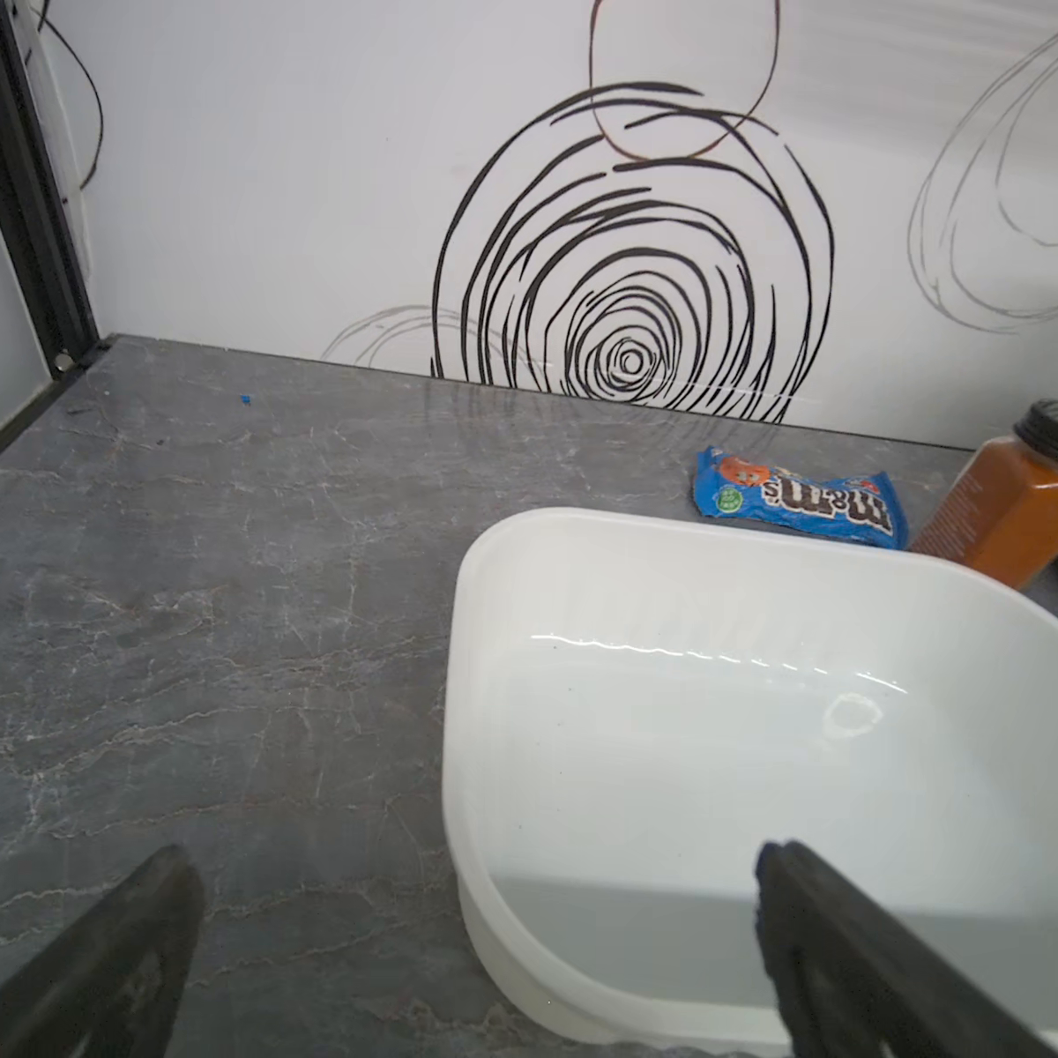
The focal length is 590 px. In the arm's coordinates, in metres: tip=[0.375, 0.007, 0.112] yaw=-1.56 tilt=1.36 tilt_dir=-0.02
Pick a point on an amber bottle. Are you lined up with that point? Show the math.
Amber bottle: at (1026, 497)
Where the gripper would land if lowered straight down: (423, 1053)
Offset right in the picture ≈ 0.271 m
Offset up in the picture ≈ 0.187 m
Picture right, in the arm's axes = (cos(yaw), sin(yaw)) = (cos(-1.56), sin(-1.56)) = (0.011, -1.000)
Picture up, in the arm's axes = (-sin(yaw), cos(yaw)) = (1.000, 0.011)
Move = offset right * picture right + offset up * picture up = 0.271 * (0.011, -1.000) + 0.187 * (1.000, 0.011) = (0.190, -0.269) m
Target = tip + move = (0.375, 0.007) + (0.190, -0.269) = (0.565, -0.262) m
Distance to move = sqrt(0.190^2 + (-0.269)^2) = 0.329 m
Lined up (within 0.02 m)? 0.329 >= 0.02, so no
